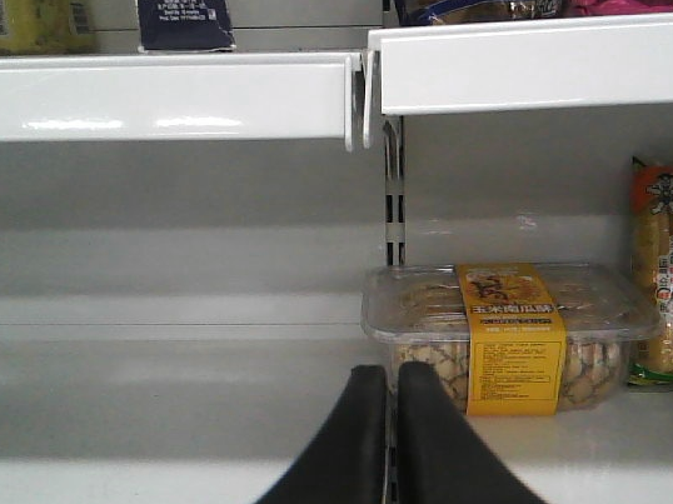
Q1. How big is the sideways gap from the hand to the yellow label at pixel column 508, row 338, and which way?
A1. right by 9.5cm

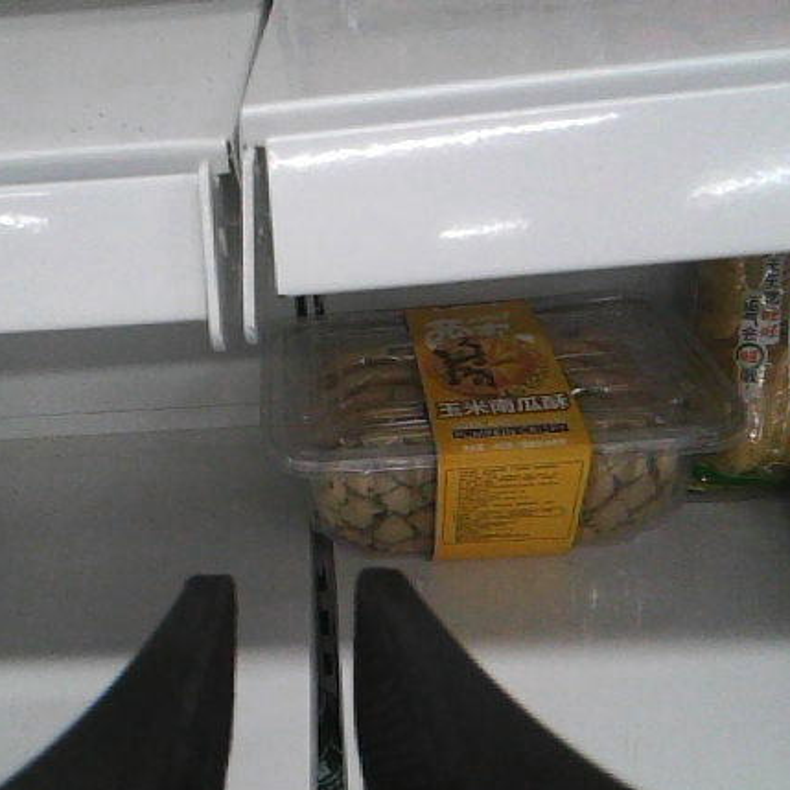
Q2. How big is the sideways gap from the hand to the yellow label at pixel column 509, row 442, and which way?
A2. right by 10.8cm

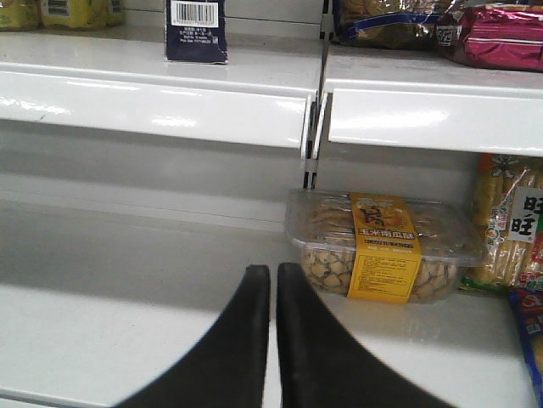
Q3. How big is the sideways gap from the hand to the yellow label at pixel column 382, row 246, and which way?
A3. right by 13.0cm

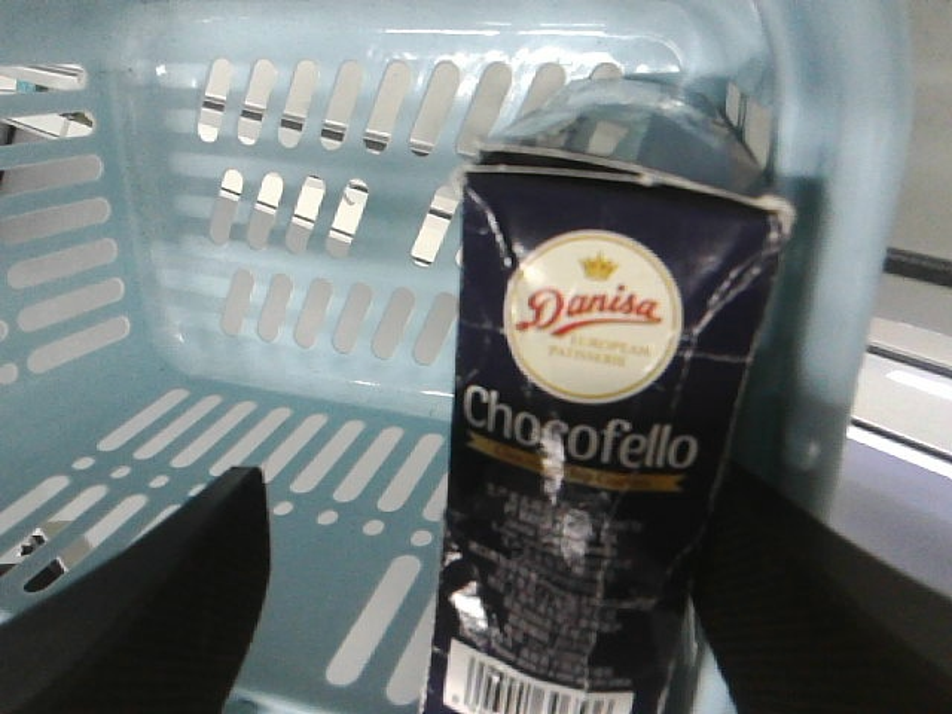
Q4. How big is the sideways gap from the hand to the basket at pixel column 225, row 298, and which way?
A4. left by 10.4cm

